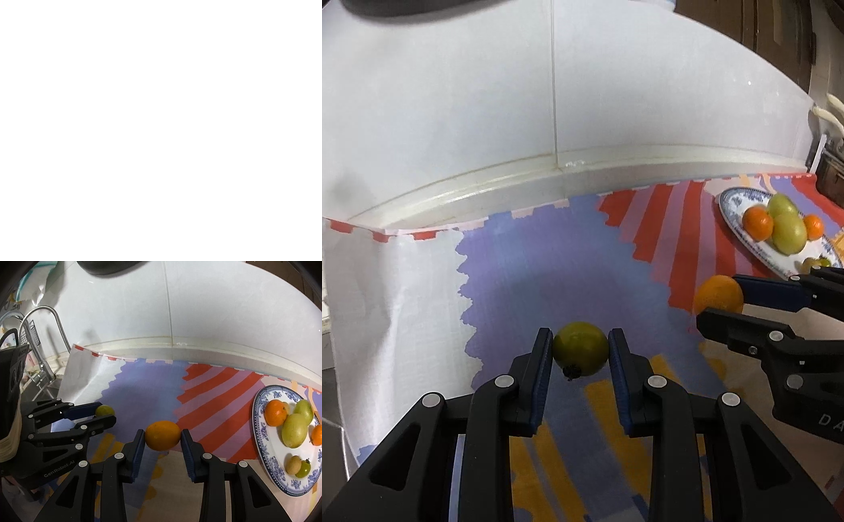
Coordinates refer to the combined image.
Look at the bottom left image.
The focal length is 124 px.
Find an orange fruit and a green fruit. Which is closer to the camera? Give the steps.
Orange fruit: pixel (163, 435), depth ≈ 10.7 cm
Green fruit: pixel (104, 410), depth ≈ 14.9 cm
Depths: 10.7 < 14.9
Closer: orange fruit
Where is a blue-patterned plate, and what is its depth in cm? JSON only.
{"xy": [261, 442], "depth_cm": 11.4}
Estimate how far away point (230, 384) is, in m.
0.21
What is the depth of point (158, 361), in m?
0.27
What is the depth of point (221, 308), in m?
0.16
